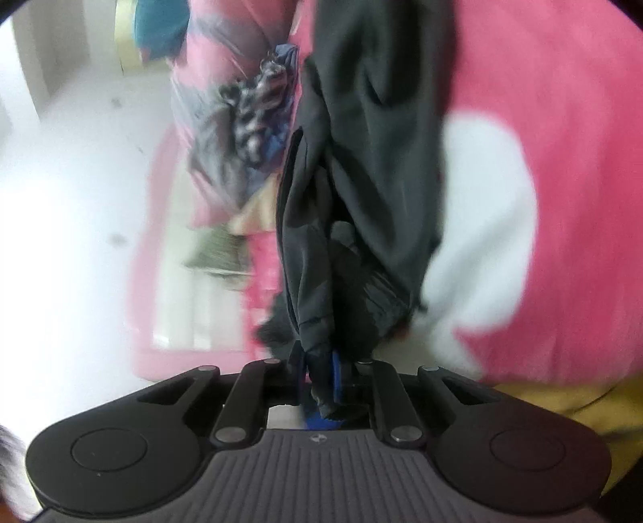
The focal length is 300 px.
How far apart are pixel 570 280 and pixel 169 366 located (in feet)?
4.074

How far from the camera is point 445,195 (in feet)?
0.406

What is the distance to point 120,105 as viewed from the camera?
1.486m

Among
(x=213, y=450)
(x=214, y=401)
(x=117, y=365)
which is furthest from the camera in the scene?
(x=117, y=365)

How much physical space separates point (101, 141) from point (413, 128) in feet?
6.617

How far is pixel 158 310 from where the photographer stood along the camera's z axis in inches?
43.87

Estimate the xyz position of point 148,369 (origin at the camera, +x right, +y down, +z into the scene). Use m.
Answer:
(-0.686, 0.371, 1.031)

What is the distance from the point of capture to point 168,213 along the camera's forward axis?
1268mm

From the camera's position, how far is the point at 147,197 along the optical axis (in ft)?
4.267

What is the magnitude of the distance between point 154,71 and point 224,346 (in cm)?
212.7

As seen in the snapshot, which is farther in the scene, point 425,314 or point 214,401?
point 425,314

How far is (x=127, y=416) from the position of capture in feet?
0.181

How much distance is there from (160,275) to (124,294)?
0.202 metres

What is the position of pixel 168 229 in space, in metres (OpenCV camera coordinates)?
(-0.687, -0.214, 1.240)

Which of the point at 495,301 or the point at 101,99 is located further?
the point at 101,99

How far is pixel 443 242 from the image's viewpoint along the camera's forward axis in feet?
0.420

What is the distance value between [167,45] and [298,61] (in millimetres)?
410

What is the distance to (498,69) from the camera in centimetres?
8.2

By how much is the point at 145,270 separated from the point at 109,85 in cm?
169.2

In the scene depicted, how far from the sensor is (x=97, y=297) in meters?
1.096

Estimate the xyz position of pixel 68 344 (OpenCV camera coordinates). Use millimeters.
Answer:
(-1128, 303, 973)

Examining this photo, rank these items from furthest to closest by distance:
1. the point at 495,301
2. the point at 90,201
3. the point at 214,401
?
the point at 90,201 → the point at 495,301 → the point at 214,401

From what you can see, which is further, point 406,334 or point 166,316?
point 166,316
